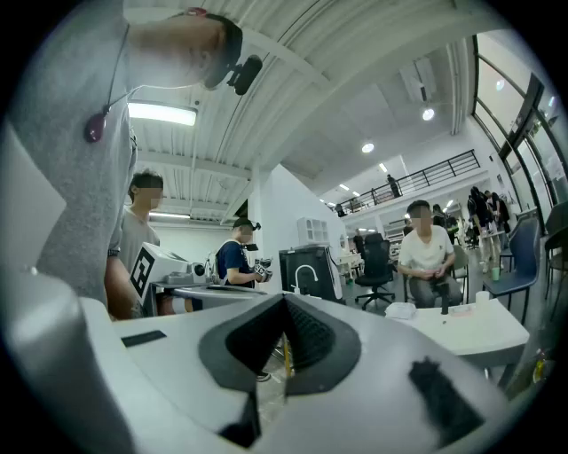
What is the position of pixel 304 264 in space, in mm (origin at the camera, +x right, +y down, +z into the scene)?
(224, 460, 1622)

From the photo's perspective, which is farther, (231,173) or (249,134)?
(231,173)

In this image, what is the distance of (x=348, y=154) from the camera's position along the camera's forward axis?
600.1cm

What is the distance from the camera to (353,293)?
8.250 feet

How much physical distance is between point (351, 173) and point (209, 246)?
7.266 m

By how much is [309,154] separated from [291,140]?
520.2 cm

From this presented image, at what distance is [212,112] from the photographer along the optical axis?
1128mm

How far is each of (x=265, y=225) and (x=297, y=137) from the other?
3.942 ft

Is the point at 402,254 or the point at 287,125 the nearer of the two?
the point at 402,254

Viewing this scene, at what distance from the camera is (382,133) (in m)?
4.448

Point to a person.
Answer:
(428,252)

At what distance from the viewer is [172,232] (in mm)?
3419

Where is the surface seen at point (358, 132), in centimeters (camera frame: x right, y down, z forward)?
(307.7, -407.2, 459.4)

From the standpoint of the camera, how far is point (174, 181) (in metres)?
2.161

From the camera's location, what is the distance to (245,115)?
50.26 inches

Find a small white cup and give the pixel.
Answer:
(482, 297)

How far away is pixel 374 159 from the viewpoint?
540.2 centimetres

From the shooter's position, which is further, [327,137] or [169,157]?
[327,137]

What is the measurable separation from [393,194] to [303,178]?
485.0cm
